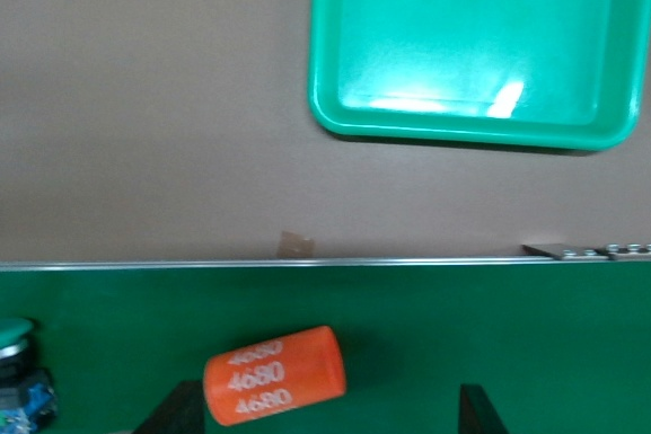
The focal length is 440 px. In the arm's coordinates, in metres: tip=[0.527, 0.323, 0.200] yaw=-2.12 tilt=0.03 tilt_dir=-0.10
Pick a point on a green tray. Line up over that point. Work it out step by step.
Green tray: pixel (525, 54)
Going straight down, the gripper lands at: (349, 306)
Offset right in the picture ≈ 0.141 m
Offset up in the picture ≈ 0.187 m
Picture right, in the arm's axes = (cos(yaw), sin(yaw)) = (cos(-2.12), sin(-2.12)) = (-0.522, -0.853)
Picture up, in the arm's axes = (-sin(yaw), cos(yaw)) = (0.853, -0.522)
Move = offset right × picture right + offset up × picture up = 0.141 × (-0.522, -0.853) + 0.187 × (0.853, -0.522) = (0.086, -0.218) m
Target = tip + move = (0.527, 0.323) + (0.086, -0.218) = (0.613, 0.105) m
Length of the move = √(0.086² + (-0.218)²) = 0.234 m
Lined up to begin with (within 0.02 m)? 0.234 ≥ 0.02, so no
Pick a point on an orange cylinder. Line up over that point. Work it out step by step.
Orange cylinder: pixel (295, 370)
Going straight down, the gripper lands at: (349, 306)
Offset right in the picture ≈ -0.030 m
Offset up in the picture ≈ -0.027 m
Picture right, in the arm's axes = (cos(yaw), sin(yaw)) = (cos(-2.12), sin(-2.12)) = (-0.522, -0.853)
Picture up, in the arm's axes = (-sin(yaw), cos(yaw)) = (0.853, -0.522)
Move = offset right × picture right + offset up × picture up = -0.030 × (-0.522, -0.853) + (-0.027) × (0.853, -0.522) = (-0.007, 0.040) m
Target = tip + move = (0.527, 0.323) + (-0.007, 0.040) = (0.520, 0.363) m
Length of the move = √((-0.007)² + 0.040²) = 0.041 m
Lined up to begin with (within 0.02 m)? 0.041 ≥ 0.02, so no
